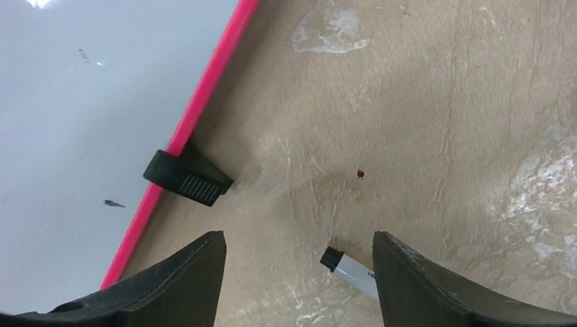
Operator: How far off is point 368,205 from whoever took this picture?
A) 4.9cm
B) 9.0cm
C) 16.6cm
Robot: C
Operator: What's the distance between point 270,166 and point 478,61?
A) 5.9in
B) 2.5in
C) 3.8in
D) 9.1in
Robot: C
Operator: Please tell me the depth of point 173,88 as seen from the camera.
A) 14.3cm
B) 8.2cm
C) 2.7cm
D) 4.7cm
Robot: A
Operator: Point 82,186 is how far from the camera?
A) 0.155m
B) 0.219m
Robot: A
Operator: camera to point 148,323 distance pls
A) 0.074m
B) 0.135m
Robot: A
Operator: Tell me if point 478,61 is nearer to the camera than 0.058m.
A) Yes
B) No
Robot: B
